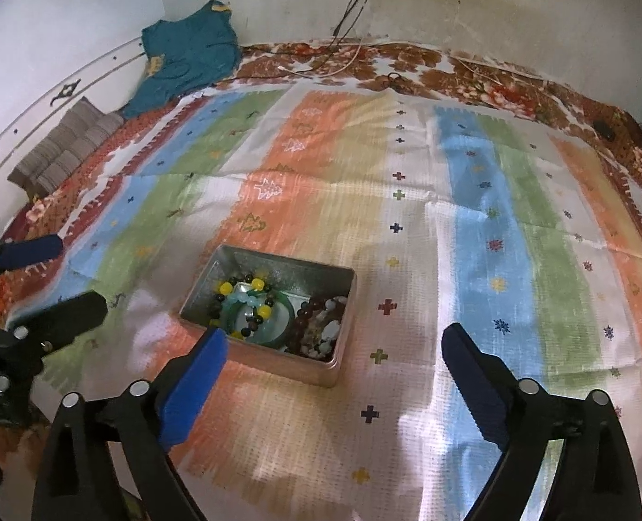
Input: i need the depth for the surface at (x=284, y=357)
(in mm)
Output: about 204mm
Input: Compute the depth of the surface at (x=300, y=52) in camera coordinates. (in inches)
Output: about 31.7in
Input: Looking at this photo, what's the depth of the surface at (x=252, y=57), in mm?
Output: about 811mm
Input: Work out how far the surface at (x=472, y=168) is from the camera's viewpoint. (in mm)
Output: about 424mm
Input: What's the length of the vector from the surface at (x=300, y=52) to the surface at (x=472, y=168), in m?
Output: about 0.764m
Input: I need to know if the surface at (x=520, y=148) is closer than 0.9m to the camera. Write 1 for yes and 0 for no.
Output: 1
